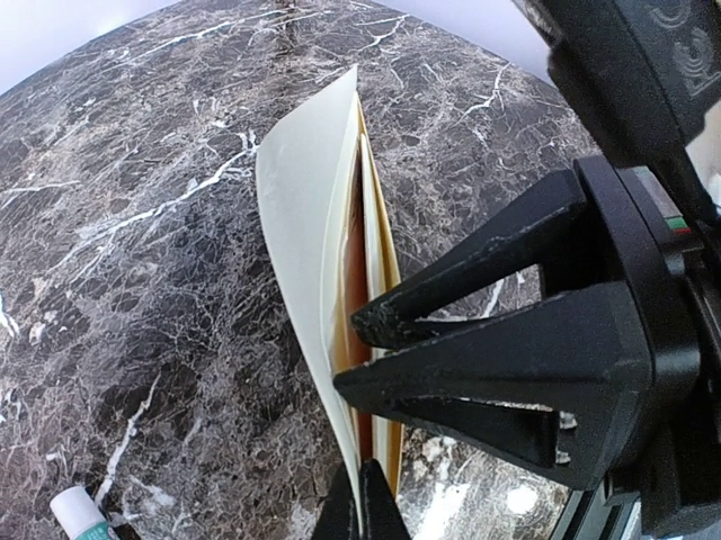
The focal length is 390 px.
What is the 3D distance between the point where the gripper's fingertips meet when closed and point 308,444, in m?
0.107

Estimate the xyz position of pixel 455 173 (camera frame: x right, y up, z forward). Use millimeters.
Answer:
(88, 83, 313)

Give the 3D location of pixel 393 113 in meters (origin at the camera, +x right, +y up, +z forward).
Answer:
(0.041, 0.151, 0.346)

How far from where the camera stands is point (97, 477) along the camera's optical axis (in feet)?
0.520

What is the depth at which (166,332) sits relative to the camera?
8.25 inches

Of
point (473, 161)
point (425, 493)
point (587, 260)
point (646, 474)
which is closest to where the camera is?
point (646, 474)

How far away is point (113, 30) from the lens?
15.83 inches

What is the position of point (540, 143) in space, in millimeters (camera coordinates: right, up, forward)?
(201, 136, 362)

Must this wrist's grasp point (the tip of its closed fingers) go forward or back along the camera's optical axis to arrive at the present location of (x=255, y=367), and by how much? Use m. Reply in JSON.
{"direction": "forward", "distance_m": 0.115}

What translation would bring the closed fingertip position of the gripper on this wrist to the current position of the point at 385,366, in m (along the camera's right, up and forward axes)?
(0.006, 0.031, 0.001)

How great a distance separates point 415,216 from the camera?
0.280 m

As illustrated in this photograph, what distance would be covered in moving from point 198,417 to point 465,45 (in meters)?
0.549

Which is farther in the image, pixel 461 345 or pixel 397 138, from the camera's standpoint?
pixel 397 138

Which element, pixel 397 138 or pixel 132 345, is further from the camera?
pixel 397 138

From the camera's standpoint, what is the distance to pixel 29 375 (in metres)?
0.178

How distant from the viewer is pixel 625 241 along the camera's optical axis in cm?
6.6

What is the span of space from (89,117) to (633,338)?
42.6cm

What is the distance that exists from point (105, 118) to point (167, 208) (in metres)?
0.153

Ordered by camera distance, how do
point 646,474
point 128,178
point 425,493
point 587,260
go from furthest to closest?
point 128,178, point 425,493, point 587,260, point 646,474

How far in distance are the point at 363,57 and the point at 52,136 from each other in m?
0.346

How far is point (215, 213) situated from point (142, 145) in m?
0.110

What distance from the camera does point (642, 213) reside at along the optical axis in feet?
0.227

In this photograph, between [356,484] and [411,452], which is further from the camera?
[411,452]

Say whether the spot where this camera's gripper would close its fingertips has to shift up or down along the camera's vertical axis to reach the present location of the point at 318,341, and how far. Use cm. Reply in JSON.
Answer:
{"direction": "up", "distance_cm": 3.5}

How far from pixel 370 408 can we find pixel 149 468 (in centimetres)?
14.5

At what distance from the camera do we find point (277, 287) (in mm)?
236

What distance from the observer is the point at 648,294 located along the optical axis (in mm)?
55
